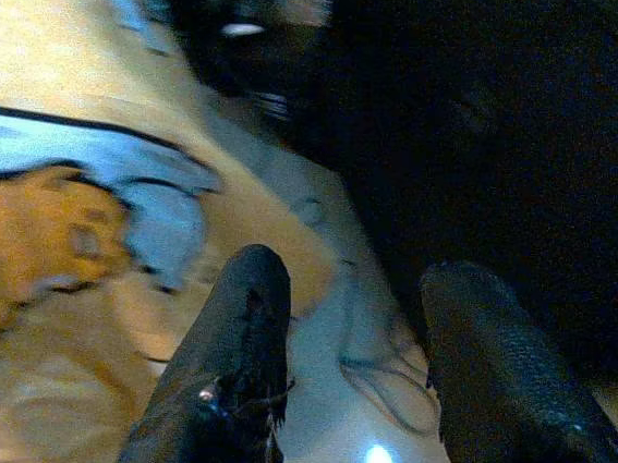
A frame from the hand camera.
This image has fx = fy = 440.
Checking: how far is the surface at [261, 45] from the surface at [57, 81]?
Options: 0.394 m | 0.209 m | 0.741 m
0.741 m
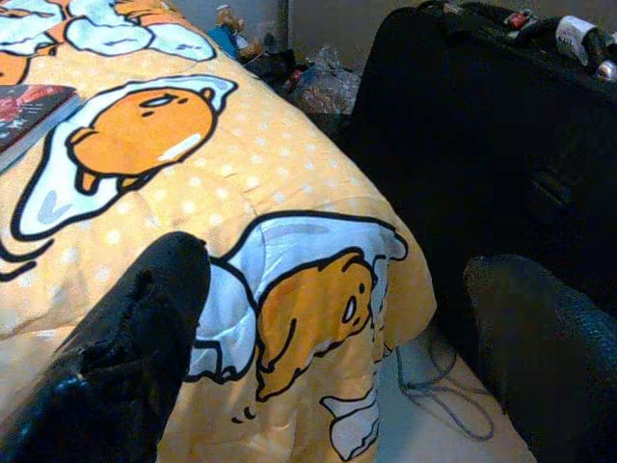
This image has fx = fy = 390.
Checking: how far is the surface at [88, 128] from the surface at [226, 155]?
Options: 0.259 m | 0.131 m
0.131 m
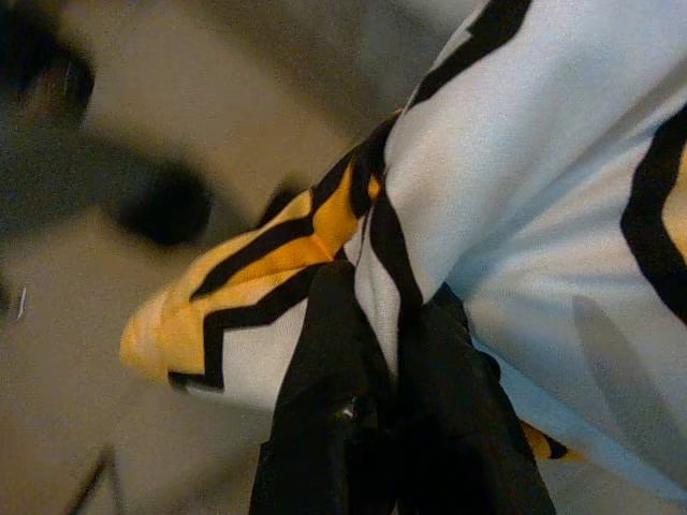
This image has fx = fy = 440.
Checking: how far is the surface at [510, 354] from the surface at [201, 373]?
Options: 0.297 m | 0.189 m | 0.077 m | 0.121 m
0.077 m
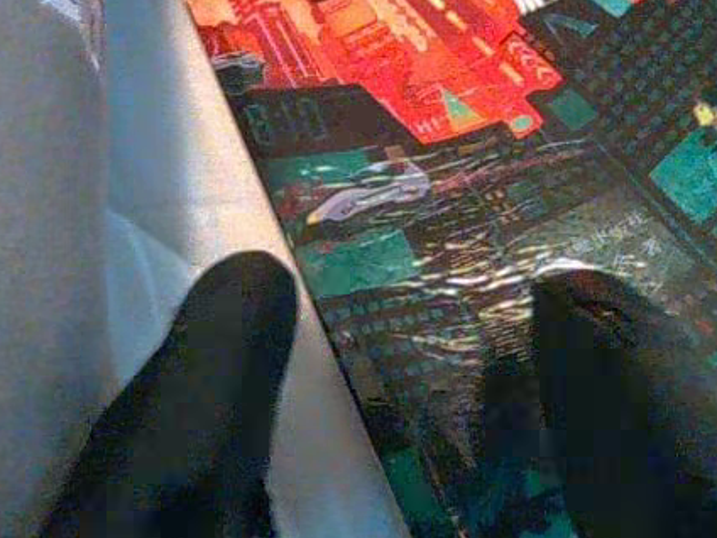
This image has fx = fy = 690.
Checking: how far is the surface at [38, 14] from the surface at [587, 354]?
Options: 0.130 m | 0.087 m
0.087 m
